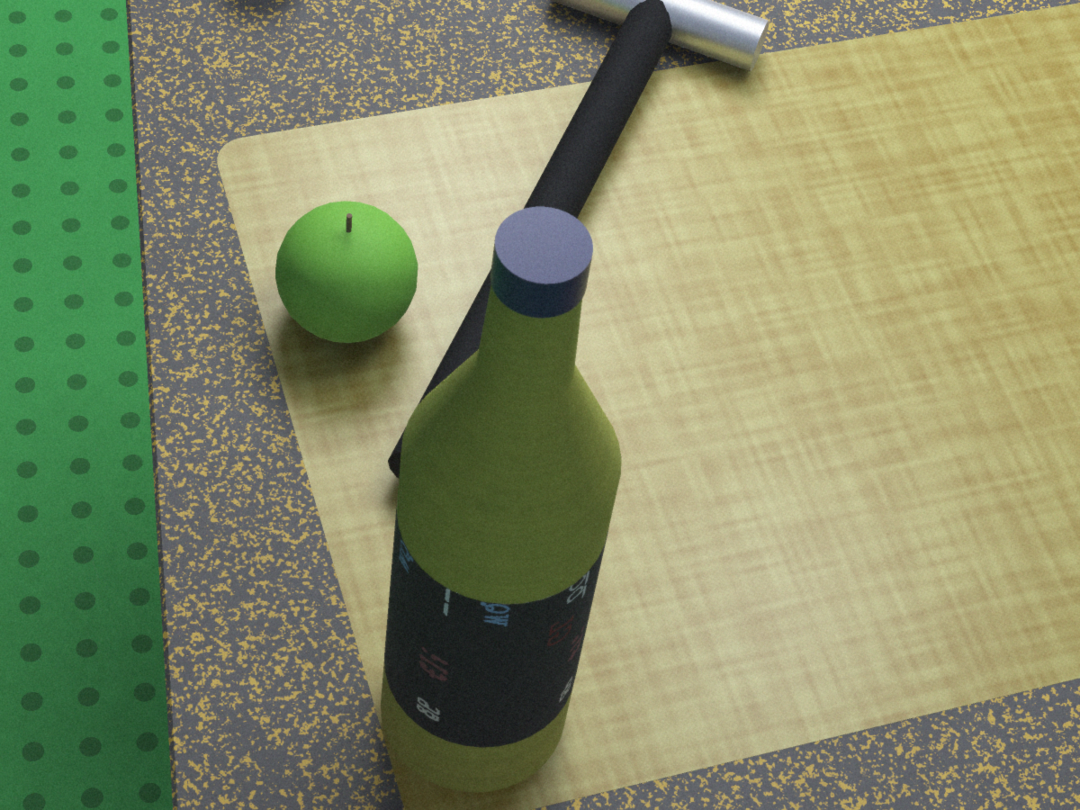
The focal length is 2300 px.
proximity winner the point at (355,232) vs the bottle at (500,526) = bottle at (500,526)
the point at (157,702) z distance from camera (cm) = 160.5
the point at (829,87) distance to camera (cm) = 116.1
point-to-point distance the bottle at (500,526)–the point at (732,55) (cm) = 45.4
